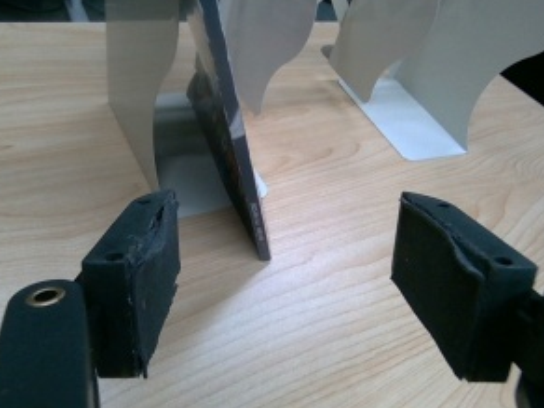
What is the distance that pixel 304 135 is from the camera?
0.375 metres

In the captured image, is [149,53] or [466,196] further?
[466,196]

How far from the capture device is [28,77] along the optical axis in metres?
0.325

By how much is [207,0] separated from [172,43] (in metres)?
0.065

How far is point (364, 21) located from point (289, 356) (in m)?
0.308

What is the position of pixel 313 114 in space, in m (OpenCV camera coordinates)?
(0.041, -0.089, 0.402)

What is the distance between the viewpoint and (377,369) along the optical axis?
24.1cm

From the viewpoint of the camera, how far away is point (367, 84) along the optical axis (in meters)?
0.395

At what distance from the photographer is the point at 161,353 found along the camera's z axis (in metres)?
0.212

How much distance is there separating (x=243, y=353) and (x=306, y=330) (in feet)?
0.139

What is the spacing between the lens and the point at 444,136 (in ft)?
1.429

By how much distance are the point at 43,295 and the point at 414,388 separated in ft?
0.756

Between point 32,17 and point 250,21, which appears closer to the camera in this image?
point 250,21

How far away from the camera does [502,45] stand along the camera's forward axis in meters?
0.380

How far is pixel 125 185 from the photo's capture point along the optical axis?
279mm

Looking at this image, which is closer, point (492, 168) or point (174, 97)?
point (174, 97)

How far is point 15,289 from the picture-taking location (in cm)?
21.1

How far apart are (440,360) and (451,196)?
167mm

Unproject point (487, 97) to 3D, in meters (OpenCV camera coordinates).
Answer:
(0.278, -0.138, 0.537)

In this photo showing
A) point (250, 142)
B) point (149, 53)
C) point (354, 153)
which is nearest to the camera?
point (149, 53)

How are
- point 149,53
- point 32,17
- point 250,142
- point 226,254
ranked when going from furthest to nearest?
point 32,17
point 250,142
point 226,254
point 149,53

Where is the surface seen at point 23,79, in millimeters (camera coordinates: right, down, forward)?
(-207, -104, 322)

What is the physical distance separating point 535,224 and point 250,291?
0.934ft
